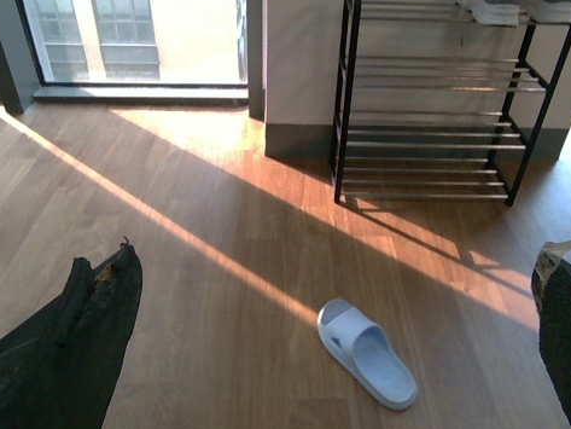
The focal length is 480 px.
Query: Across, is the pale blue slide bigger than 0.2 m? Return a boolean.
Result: false
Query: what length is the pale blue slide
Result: Best guess, 0.208 m.
